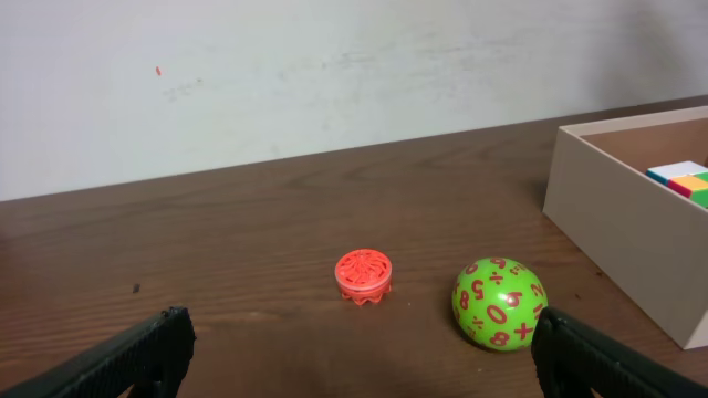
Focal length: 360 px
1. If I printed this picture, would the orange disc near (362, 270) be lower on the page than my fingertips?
No.
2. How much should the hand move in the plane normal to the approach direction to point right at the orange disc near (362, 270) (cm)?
Right 0.5 centimetres, down 12.6 centimetres.
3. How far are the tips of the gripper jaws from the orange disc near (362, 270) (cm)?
22.8 centimetres.
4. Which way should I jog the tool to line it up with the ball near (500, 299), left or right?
Right.
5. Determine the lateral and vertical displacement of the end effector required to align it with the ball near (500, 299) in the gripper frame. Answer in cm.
Right 9.5 centimetres, down 9.0 centimetres.
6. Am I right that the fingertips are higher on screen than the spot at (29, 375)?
Yes.
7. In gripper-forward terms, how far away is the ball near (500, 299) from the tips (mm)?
112 millimetres.
